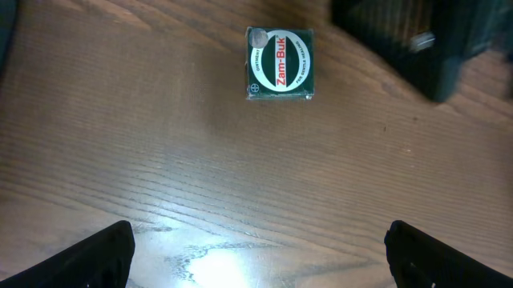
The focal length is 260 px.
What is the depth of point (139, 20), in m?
0.245
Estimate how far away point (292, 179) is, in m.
0.272
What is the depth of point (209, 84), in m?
0.256
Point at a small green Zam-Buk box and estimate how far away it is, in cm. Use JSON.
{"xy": [280, 47], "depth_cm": 23.9}
